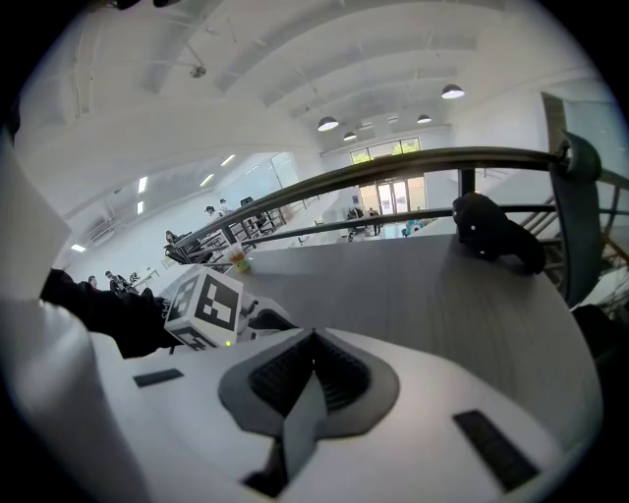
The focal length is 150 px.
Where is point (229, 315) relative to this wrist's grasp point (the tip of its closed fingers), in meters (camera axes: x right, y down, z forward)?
(-0.091, 0.018, 0.042)

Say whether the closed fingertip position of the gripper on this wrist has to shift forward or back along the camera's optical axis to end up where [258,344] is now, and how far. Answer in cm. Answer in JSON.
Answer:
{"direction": "back", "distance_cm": 2.8}

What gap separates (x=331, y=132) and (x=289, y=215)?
4036 mm

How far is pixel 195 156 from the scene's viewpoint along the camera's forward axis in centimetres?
182.1

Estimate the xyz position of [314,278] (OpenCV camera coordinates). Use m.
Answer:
(-0.001, 0.077, 0.449)

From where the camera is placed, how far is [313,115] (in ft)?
13.21

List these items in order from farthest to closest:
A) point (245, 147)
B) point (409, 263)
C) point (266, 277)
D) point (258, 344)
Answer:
1. point (245, 147)
2. point (266, 277)
3. point (409, 263)
4. point (258, 344)

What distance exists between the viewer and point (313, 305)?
0.36 m

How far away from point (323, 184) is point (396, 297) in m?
0.49

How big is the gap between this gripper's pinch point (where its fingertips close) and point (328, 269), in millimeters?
362

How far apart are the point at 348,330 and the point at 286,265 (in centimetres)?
37.1

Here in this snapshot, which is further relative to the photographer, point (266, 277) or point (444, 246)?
point (266, 277)

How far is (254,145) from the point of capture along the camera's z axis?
9.546ft

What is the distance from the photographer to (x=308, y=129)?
15.696 feet

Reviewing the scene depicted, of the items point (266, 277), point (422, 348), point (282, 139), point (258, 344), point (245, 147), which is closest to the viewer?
point (258, 344)

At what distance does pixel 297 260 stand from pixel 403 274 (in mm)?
381

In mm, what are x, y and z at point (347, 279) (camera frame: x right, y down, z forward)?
(88, 72, 398)

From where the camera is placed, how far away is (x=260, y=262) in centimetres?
68.2

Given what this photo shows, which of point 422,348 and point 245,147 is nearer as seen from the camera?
point 422,348

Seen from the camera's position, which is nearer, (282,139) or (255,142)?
(255,142)

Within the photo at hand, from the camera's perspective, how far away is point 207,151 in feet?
6.56

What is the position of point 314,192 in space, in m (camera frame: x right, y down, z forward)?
(-0.002, -0.264, 0.612)

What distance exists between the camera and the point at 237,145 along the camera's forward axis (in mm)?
2511

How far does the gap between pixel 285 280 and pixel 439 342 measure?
0.44 metres

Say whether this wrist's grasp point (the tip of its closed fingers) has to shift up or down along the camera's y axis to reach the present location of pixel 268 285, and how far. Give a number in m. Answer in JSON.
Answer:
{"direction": "down", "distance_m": 0.059}

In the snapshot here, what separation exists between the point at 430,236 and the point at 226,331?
584 millimetres

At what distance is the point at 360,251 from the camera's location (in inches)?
19.70
